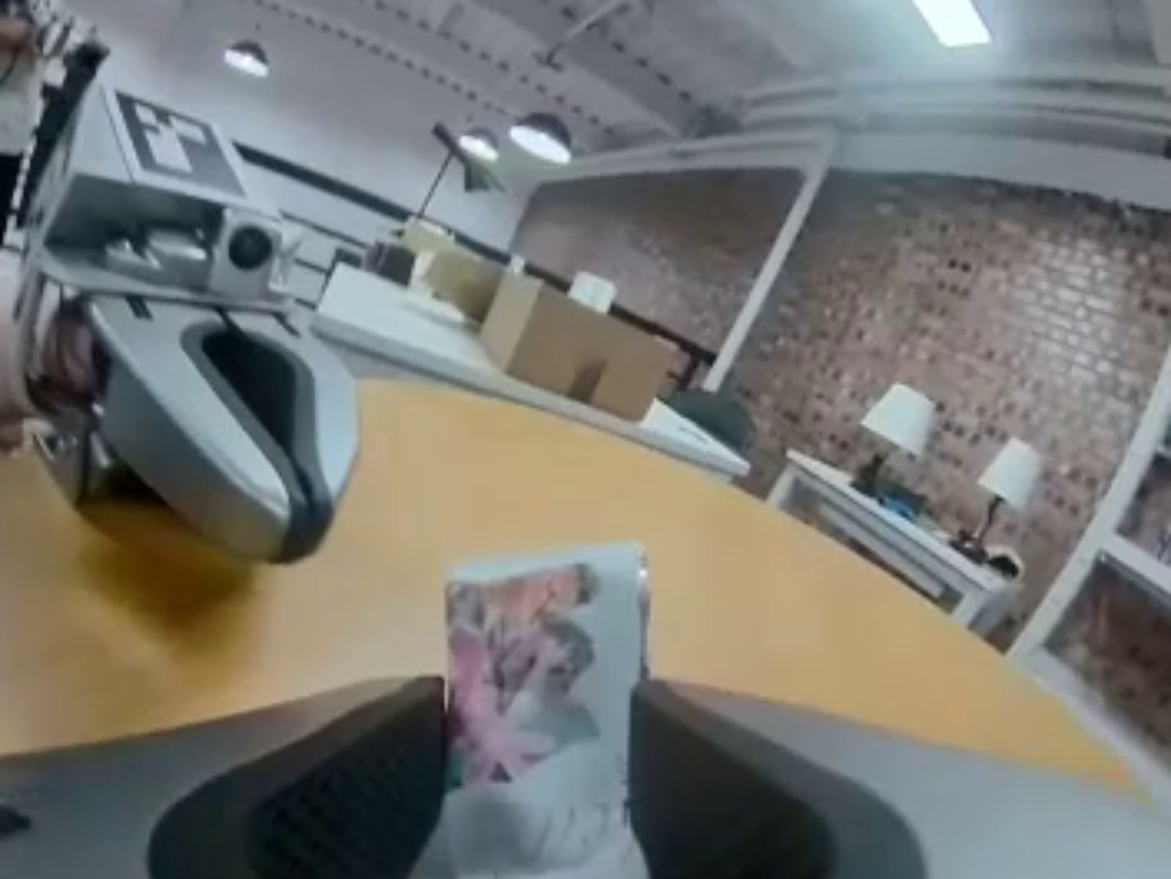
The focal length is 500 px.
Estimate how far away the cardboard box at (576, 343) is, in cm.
68.0
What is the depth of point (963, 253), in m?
1.756
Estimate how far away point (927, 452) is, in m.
1.760
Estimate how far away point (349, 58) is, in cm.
428.2
